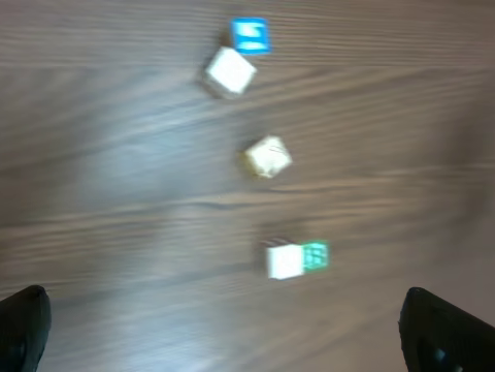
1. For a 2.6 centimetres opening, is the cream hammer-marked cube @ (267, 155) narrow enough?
no
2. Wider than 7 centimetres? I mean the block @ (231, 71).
no
